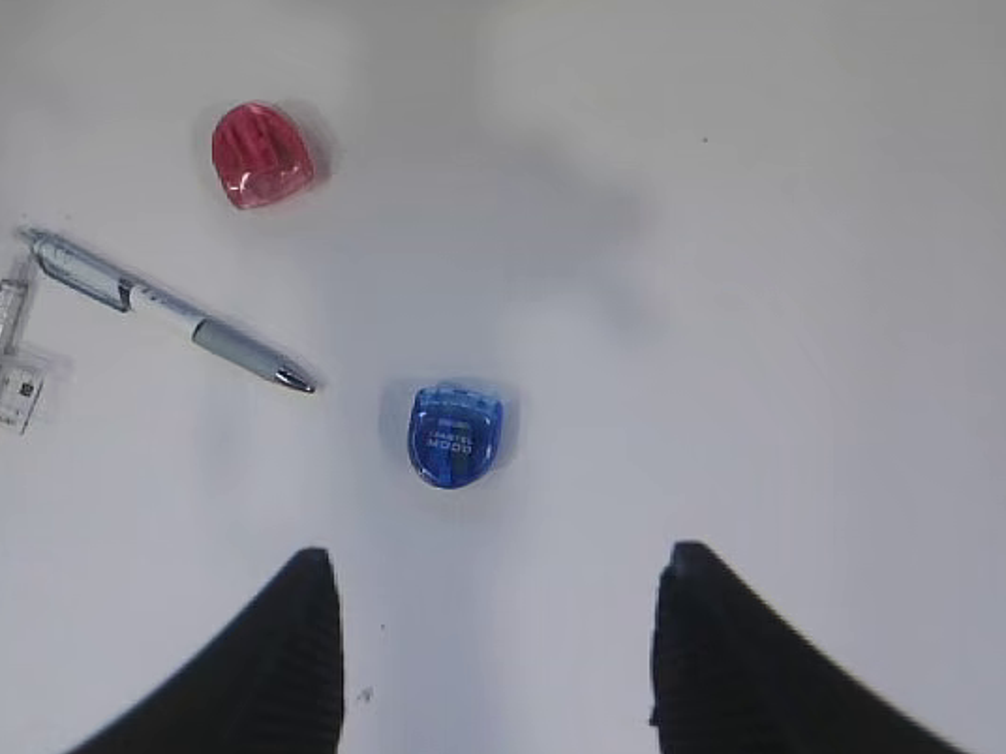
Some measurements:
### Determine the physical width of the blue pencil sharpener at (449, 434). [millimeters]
38mm or so.

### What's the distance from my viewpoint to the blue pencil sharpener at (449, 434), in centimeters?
Roughly 37.1cm from the viewpoint.

